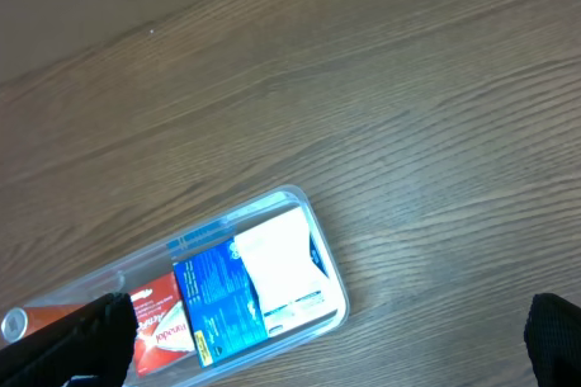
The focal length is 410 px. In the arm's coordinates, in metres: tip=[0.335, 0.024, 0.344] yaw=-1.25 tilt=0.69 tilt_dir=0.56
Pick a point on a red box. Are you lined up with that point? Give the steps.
Red box: pixel (164, 345)
Spot straight below the gripper: (390, 276)
Offset right in the image: about -0.238 m
Offset up in the image: about -0.073 m
Image right, in the arm's axes = (cos(yaw), sin(yaw)) = (cos(-1.25), sin(-1.25)) = (0.315, -0.949)
Image up, in the arm's axes = (-sin(yaw), cos(yaw)) = (0.949, 0.315)
Move = offset right * image right + offset up * image up = -0.238 * (0.315, -0.949) + (-0.073) * (0.949, 0.315) = (-0.144, 0.203) m
Goal = tip + move = (0.335, 0.024) + (-0.144, 0.203) = (0.191, 0.227) m
Distance to move = sqrt((-0.144)^2 + 0.203^2) = 0.249 m
Lined up (within 0.02 m)? 0.249 >= 0.02, so no
